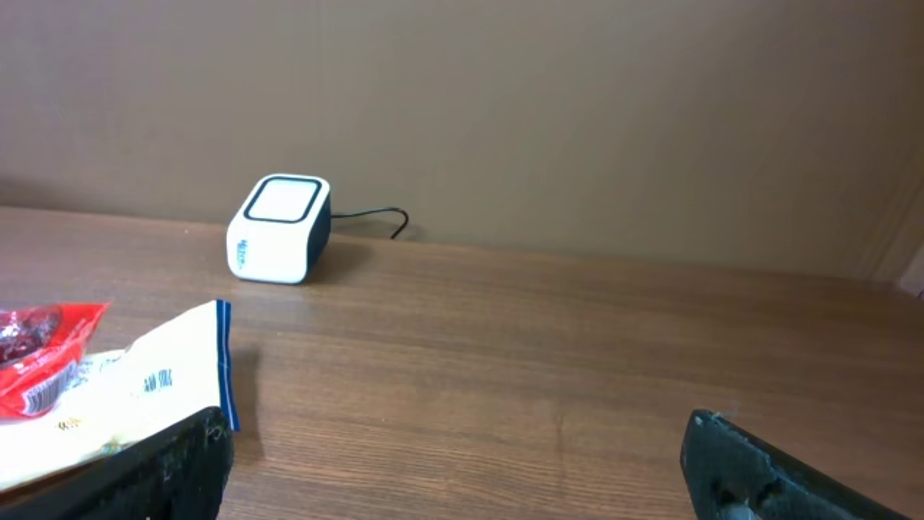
**Question:** If the gripper pushed the printed barcode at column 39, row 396 sideways away from itself, which way would the printed barcode slide, left or right, from the camera's view?
**Answer:** left

**Question:** Should an alarm that triggers when the printed barcode is right of the gripper in the camera view stay silent?
**Answer:** yes

